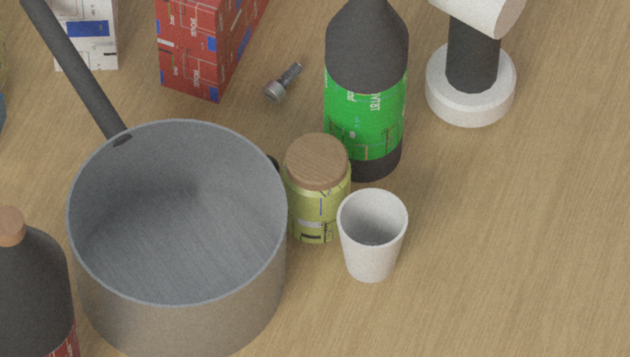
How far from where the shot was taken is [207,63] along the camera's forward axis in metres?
2.44

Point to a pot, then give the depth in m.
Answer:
(170, 226), 2.415 m

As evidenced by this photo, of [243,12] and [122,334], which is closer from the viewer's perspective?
[122,334]

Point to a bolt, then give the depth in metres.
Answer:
(279, 86), 2.481 metres

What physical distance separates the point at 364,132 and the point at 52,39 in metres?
0.30

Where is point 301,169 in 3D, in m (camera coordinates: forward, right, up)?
(2.328, -0.012, 0.008)

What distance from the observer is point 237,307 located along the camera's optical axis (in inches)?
89.58

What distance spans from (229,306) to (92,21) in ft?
1.14

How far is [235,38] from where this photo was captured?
2474 millimetres

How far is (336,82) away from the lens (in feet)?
7.63

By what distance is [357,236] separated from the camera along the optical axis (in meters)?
2.40

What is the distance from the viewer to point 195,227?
7.921 feet

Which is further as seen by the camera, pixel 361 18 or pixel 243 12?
pixel 243 12

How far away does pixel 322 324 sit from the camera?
236.4 cm

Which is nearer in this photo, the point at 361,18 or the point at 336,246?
the point at 361,18

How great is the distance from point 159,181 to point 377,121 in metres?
0.22

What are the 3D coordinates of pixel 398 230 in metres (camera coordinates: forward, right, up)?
(2.363, 0.077, -0.048)

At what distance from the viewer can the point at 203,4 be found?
2374 millimetres

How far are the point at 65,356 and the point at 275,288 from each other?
0.753 feet
